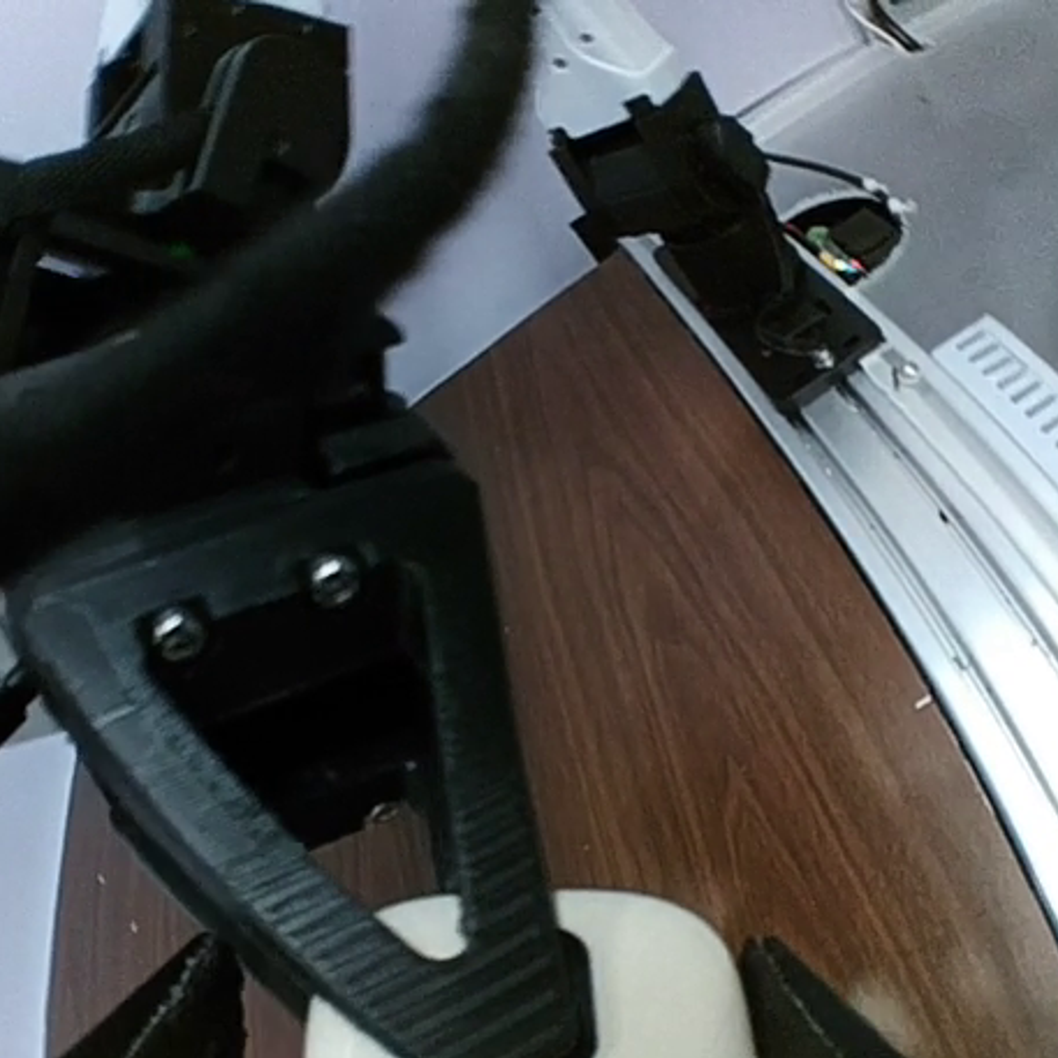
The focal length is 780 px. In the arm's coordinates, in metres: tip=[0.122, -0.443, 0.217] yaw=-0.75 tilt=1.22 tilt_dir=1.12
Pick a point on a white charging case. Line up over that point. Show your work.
White charging case: at (670, 1008)
Going straight down, the gripper lands at: (487, 983)
Gap right in the picture ≈ 0.027 m
Gap up in the picture ≈ -0.007 m
Picture right, in the arm's axes = (cos(yaw), sin(yaw)) = (cos(-0.75), sin(-0.75)) = (0.732, -0.682)
Picture up, in the arm's axes = (-sin(yaw), cos(yaw)) = (0.682, 0.732)
Move = gap right * picture right + gap up * picture up = 0.027 * (0.732, -0.682) + (-0.007) * (0.682, 0.732) = (0.015, -0.024) m
Target = tip + move = (0.122, -0.443) + (0.015, -0.024) = (0.137, -0.467) m
Length of the move = sqrt(0.015^2 + (-0.024)^2) = 0.028 m
Already lined up (within 0.02 m)? 0.028 >= 0.02, so no
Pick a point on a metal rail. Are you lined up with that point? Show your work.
Metal rail: at (1012, 603)
Going straight down, the gripper lands at: (487, 983)
Gap right in the picture ≈ 0.095 m
Gap up in the picture ≈ 0.135 m
Picture right, in the arm's axes = (cos(yaw), sin(yaw)) = (cos(-0.75), sin(-0.75)) = (0.732, -0.682)
Picture up, in the arm's axes = (-sin(yaw), cos(yaw)) = (0.682, 0.732)
Move = gap right * picture right + gap up * picture up = 0.095 * (0.732, -0.682) + 0.135 * (0.682, 0.732) = (0.162, 0.034) m
Target = tip + move = (0.122, -0.443) + (0.162, 0.034) = (0.284, -0.409) m
Length of the move = sqrt(0.162^2 + 0.034^2) = 0.166 m
Lined up (within 0.02 m)? 0.166 >= 0.02, so no
